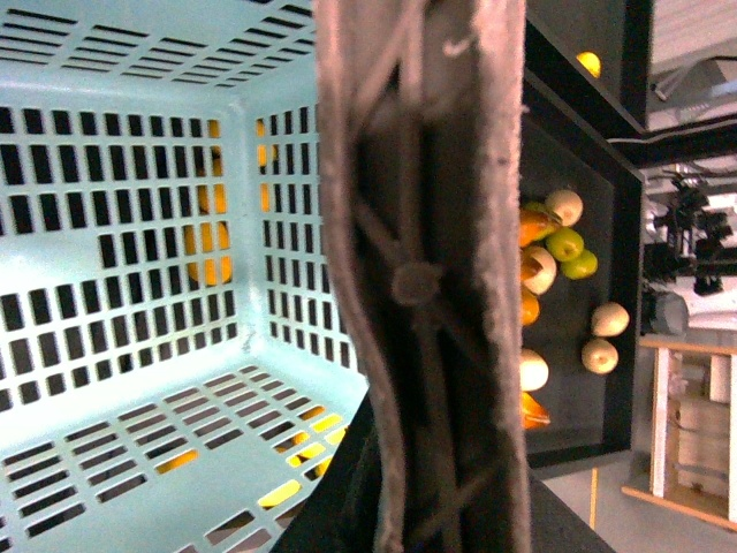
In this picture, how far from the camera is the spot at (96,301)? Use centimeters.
28.9 cm
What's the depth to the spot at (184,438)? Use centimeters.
27.9 cm
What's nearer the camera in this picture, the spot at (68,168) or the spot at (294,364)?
The spot at (68,168)
